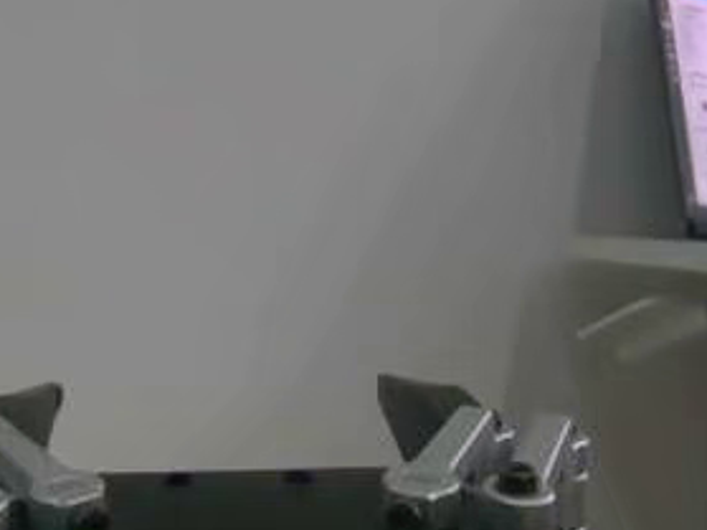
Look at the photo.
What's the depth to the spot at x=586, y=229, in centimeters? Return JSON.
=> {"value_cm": 73}
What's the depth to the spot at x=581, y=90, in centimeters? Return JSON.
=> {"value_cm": 72}
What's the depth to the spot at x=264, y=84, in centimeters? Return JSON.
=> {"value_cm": 62}
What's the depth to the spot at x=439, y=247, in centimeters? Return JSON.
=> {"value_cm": 68}
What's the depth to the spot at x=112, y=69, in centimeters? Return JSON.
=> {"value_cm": 57}
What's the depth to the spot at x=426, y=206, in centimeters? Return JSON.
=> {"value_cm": 67}
